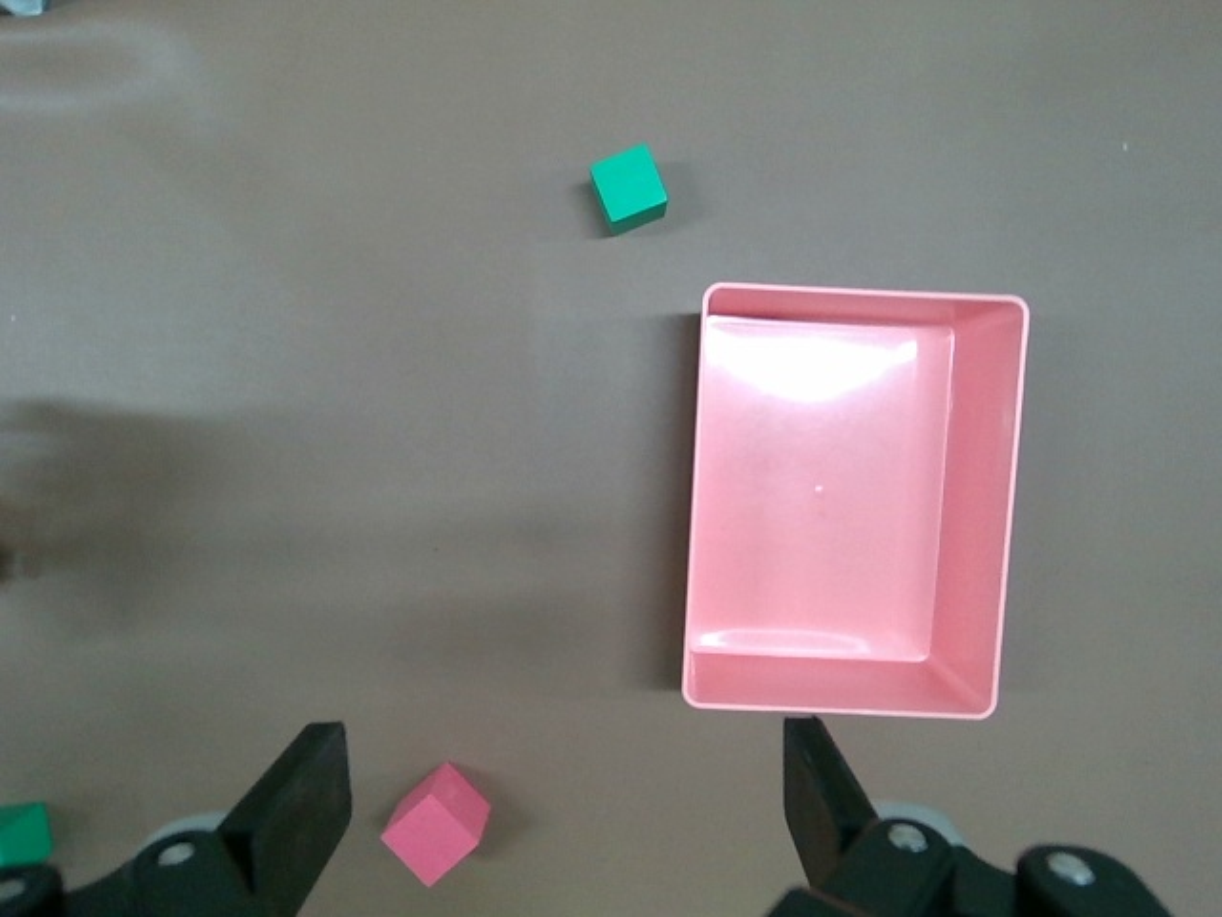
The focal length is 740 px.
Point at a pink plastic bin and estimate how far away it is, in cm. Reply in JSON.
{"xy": [860, 409], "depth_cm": 64.0}
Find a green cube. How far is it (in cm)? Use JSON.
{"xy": [625, 180], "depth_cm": 58.2}
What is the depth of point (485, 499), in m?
0.650
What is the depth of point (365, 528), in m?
0.653
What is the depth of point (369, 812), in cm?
67.3
